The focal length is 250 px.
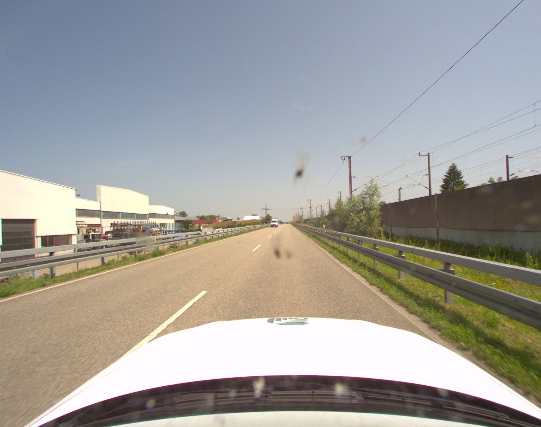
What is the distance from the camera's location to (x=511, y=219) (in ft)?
34.6

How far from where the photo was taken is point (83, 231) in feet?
152

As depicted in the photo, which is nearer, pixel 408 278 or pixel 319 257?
pixel 408 278

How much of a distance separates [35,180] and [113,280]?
102 feet

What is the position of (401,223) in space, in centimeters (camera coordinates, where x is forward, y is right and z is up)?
(2132, 1144, -91)

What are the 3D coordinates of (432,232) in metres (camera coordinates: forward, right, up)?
(16.57, 11.10, -1.30)

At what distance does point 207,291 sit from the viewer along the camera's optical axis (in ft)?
18.5

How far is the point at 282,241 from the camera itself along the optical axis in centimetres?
1986

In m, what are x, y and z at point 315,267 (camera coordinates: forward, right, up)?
(8.36, 1.55, -1.78)

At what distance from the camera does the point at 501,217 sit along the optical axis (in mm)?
11039

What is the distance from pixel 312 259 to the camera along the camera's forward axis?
994 cm

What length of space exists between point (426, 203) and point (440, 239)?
374 centimetres

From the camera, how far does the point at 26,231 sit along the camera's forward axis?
112ft

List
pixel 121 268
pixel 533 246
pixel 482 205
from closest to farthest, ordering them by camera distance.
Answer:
pixel 121 268 < pixel 533 246 < pixel 482 205

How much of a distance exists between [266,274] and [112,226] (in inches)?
2371

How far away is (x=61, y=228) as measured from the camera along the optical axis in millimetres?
32077

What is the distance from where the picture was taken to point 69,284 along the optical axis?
661cm

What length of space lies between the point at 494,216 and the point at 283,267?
1081cm

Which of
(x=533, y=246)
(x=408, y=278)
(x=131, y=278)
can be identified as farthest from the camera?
(x=533, y=246)

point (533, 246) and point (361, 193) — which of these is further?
point (361, 193)

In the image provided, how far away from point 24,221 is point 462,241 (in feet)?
128

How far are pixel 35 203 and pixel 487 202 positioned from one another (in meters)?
39.8

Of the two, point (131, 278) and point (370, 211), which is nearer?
point (131, 278)
